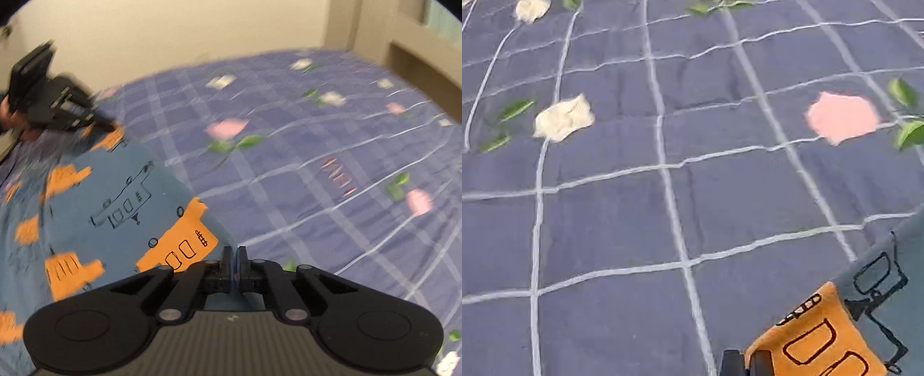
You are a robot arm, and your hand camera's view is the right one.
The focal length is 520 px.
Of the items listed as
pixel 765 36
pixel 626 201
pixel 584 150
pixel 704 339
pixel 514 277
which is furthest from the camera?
pixel 765 36

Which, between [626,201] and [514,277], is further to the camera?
[626,201]

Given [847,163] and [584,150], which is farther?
[584,150]

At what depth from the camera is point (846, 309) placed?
17.8 cm

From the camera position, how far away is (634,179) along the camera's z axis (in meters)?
0.268

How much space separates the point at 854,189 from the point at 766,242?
0.054 m

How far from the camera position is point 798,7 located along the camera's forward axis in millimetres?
418

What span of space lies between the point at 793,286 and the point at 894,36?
249mm

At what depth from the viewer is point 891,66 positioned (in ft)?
1.089

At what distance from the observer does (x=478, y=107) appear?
14.10 inches

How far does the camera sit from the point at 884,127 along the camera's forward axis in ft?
0.915

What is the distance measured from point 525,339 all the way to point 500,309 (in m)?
0.022

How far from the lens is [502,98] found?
363mm

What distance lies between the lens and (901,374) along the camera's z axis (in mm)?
163

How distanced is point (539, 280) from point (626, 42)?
237mm

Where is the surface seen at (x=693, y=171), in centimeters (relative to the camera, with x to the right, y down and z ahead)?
(0.0, -0.8, 26.7)

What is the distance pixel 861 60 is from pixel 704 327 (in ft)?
0.752

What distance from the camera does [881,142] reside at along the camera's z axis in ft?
0.879

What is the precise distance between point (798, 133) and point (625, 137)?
0.096 meters

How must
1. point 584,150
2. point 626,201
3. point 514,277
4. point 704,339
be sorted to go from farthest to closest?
1. point 584,150
2. point 626,201
3. point 514,277
4. point 704,339

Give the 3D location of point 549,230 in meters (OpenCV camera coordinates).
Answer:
(-0.069, 0.019, 0.247)

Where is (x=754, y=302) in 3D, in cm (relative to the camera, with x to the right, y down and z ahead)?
(2.4, 4.4, 20.1)

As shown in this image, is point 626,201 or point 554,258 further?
point 626,201
